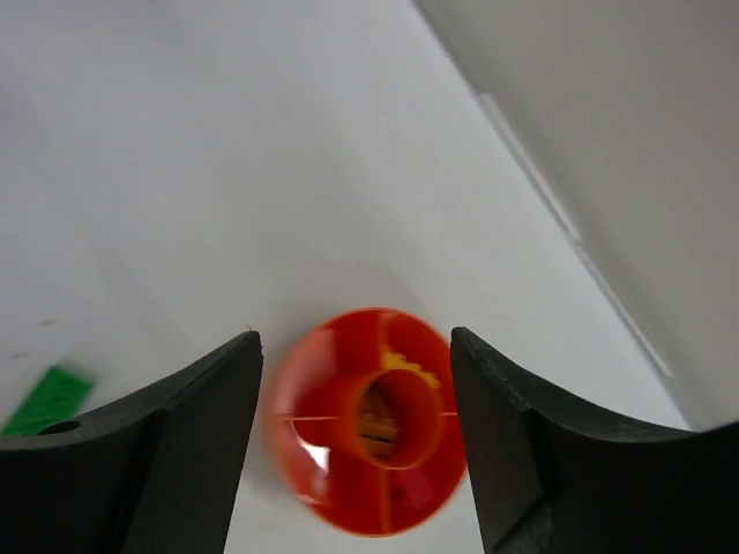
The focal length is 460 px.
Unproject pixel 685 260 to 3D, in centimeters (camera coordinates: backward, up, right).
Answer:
(-48.7, 2.2, 33.8)

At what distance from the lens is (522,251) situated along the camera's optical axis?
51.2 cm

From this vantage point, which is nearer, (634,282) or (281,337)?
(281,337)

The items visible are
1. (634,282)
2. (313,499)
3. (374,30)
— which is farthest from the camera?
(634,282)

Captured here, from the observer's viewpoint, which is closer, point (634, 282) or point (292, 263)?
point (292, 263)

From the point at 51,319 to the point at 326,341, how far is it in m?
0.199

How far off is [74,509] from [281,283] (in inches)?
13.50

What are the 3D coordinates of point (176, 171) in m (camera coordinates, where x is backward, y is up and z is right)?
(-0.386, 0.093, -0.166)

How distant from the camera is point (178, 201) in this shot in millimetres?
381

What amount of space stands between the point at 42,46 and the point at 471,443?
452 mm

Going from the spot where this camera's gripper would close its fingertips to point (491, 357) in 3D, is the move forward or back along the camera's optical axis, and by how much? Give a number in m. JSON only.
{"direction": "back", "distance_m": 0.036}

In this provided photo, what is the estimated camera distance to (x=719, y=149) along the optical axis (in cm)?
41.1

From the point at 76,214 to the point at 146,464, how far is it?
0.344 meters

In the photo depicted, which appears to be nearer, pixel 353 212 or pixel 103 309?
pixel 103 309

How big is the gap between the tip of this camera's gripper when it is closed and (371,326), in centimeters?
17.6

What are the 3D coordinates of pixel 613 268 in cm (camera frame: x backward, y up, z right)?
(-55.8, 1.5, 29.8)

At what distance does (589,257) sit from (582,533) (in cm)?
55.2

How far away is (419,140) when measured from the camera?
494 millimetres

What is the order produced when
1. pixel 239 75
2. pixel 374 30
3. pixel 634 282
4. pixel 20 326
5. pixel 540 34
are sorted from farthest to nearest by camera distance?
pixel 634 282 > pixel 374 30 > pixel 540 34 > pixel 239 75 > pixel 20 326

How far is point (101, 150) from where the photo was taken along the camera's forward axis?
367 millimetres

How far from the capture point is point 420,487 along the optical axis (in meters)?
0.310

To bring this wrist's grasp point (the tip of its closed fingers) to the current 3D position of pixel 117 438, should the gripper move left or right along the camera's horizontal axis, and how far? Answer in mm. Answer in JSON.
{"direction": "left", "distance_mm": 33}

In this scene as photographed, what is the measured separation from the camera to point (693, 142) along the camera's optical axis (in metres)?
0.424

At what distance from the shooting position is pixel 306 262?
1.347ft

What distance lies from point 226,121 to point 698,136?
43.4 cm

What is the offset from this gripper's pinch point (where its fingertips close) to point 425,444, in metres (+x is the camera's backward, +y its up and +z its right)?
(-0.146, -0.088, 0.040)

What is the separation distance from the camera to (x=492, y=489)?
99mm
